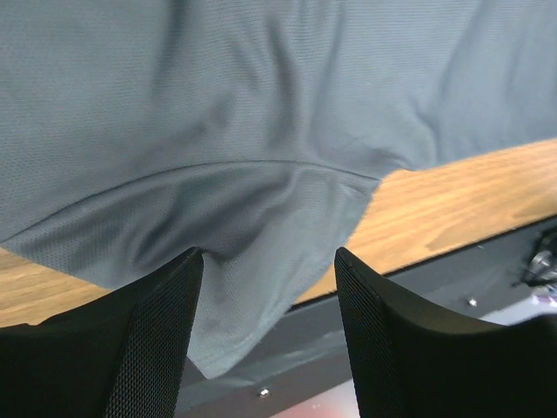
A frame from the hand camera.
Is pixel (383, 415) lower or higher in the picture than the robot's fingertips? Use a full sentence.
In the picture, pixel (383, 415) appears lower than the robot's fingertips.
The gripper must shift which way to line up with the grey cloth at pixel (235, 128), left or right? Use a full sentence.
For alignment with the grey cloth at pixel (235, 128), the direction of travel is left.
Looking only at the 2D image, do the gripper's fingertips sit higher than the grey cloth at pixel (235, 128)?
No.
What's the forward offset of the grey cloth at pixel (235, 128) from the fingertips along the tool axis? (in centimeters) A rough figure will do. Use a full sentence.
In the pointing direction, the distance still to close between the jaws and the grey cloth at pixel (235, 128) is 5 centimeters.
